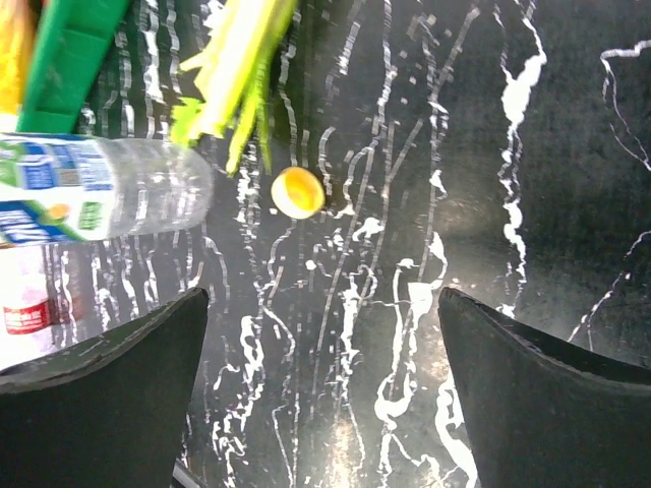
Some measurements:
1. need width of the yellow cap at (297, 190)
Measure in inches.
It measures about 1.2in.
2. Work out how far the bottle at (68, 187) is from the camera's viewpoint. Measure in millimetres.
Its depth is about 238mm.
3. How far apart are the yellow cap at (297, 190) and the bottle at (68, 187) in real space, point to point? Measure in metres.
They're about 0.139m apart.
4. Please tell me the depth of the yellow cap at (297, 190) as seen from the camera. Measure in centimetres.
The depth is 23.6cm.
